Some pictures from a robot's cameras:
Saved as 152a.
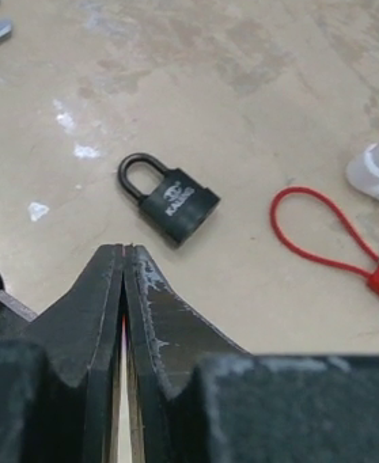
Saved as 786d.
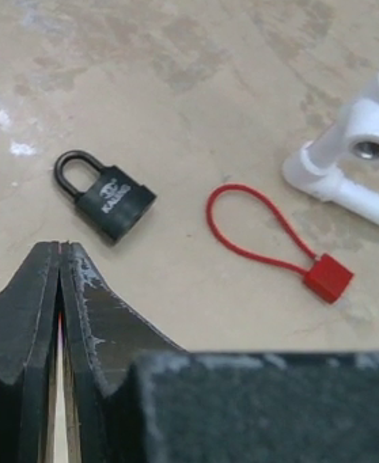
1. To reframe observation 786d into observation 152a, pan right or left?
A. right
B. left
B. left
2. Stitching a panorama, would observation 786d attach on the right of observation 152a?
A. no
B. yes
B. yes
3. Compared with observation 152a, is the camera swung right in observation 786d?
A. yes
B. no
A. yes
